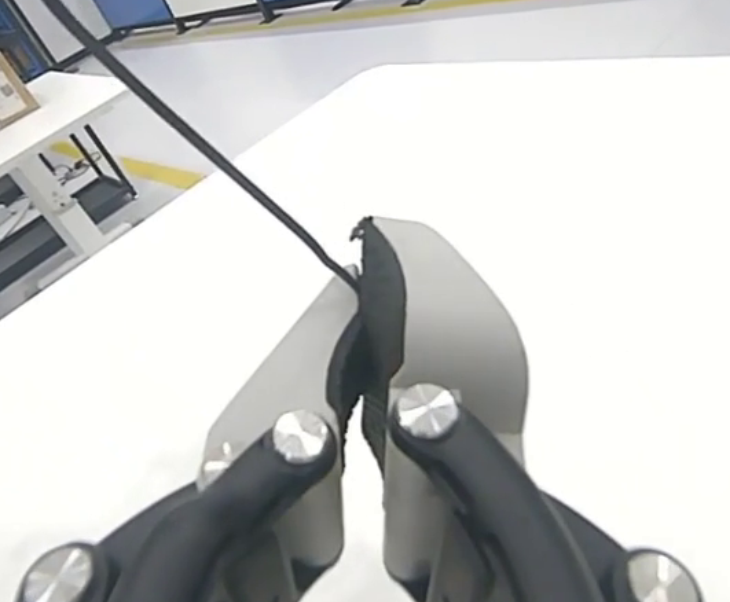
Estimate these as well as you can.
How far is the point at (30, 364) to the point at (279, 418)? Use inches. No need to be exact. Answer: About 17 in.
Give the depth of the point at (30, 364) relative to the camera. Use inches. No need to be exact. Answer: About 18 in.
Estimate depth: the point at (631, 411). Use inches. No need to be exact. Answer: About 9 in.
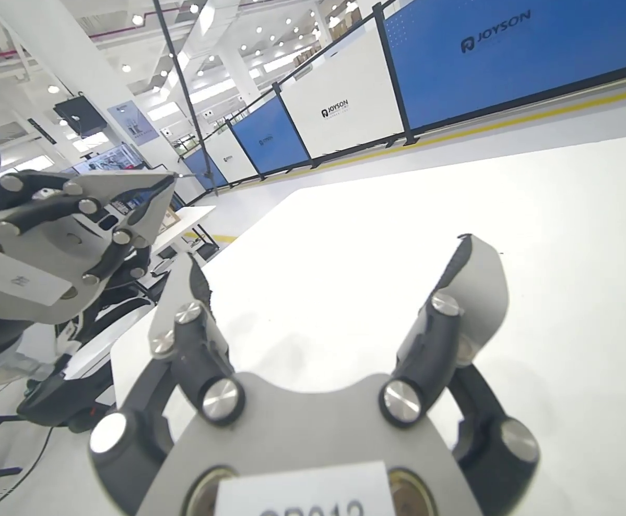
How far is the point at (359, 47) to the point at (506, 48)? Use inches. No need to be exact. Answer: About 41 in.
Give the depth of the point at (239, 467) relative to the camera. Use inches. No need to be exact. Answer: About 2 in.
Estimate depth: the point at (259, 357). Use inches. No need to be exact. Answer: About 12 in.
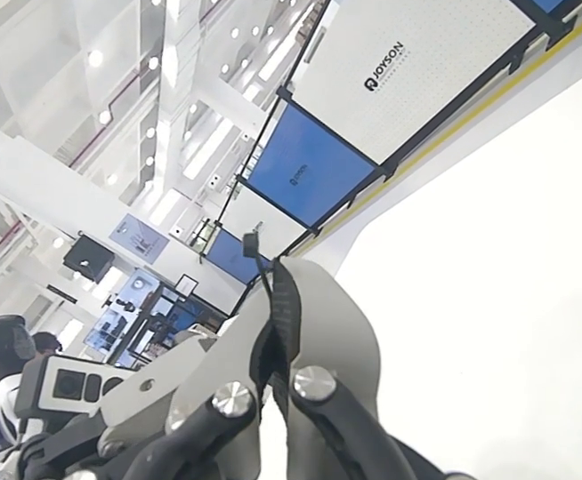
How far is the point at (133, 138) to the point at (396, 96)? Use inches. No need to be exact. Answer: About 171 in.
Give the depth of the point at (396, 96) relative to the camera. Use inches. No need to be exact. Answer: About 90 in.
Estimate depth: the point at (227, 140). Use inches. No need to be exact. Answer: About 235 in.
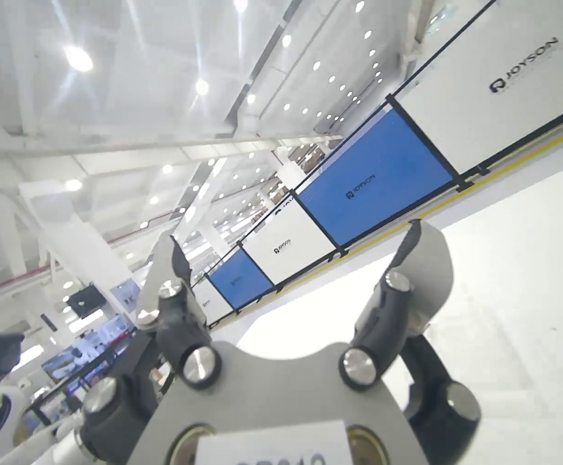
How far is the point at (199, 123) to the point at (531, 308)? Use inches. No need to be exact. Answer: About 191 in.
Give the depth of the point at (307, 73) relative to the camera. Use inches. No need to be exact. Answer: About 168 in.
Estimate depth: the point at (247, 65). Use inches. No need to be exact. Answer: About 138 in.
